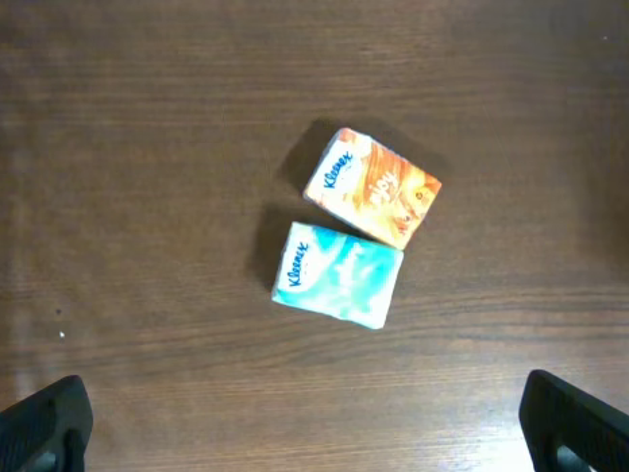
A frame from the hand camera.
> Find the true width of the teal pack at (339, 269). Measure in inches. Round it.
2 inches
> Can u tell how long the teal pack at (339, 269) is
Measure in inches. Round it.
3 inches
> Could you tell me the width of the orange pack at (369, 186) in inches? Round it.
3 inches
